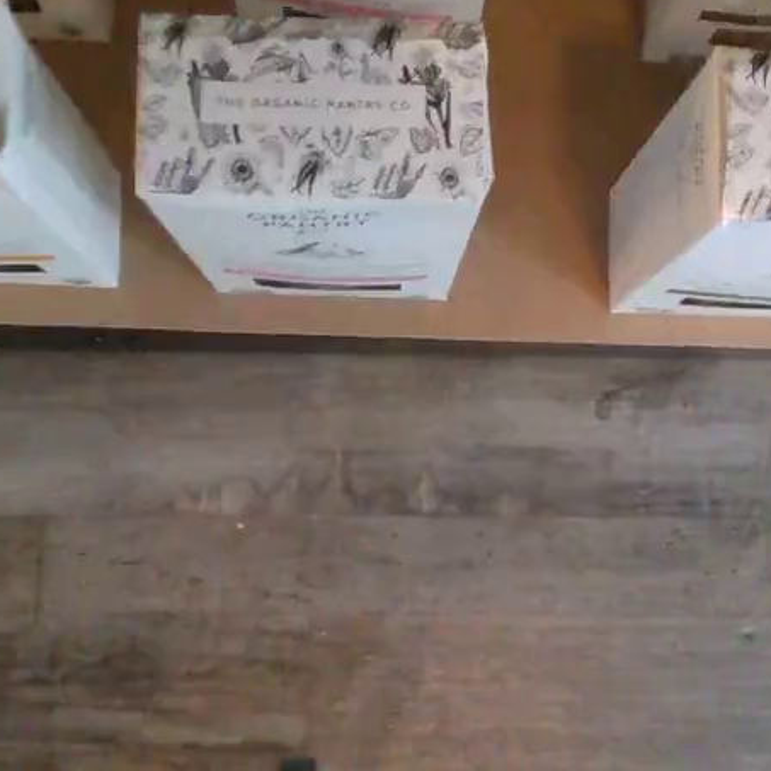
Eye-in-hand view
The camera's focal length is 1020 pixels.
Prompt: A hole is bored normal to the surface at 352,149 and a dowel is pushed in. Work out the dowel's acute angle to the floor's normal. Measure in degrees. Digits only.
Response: 8

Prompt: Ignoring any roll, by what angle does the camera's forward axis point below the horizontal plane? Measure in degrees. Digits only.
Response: 84

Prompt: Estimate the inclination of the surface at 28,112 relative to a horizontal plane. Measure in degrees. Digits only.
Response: 88

